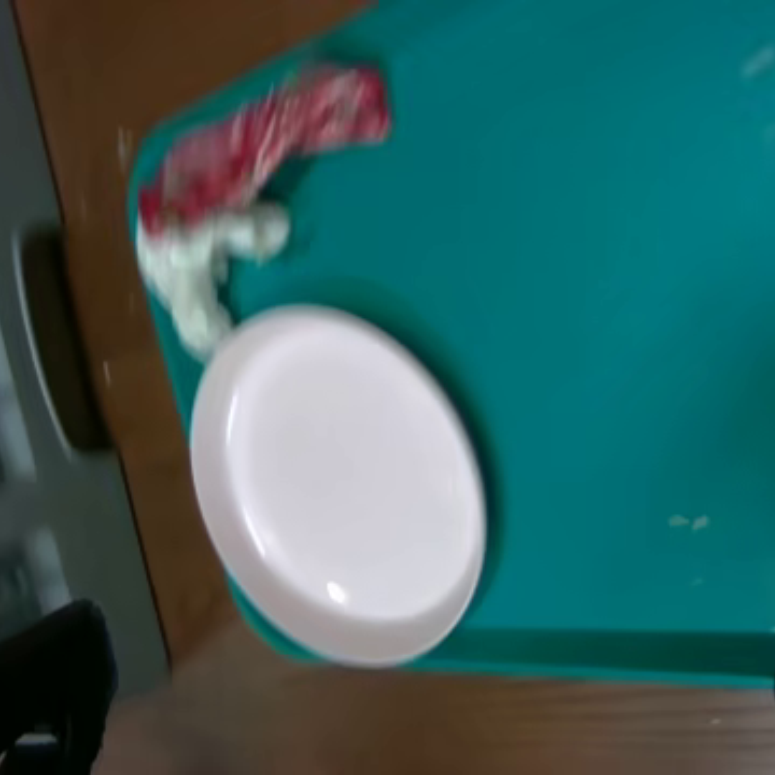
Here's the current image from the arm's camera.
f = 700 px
claw alignment to the teal tray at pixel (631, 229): 7.3 centimeters right, 1.3 centimeters up.
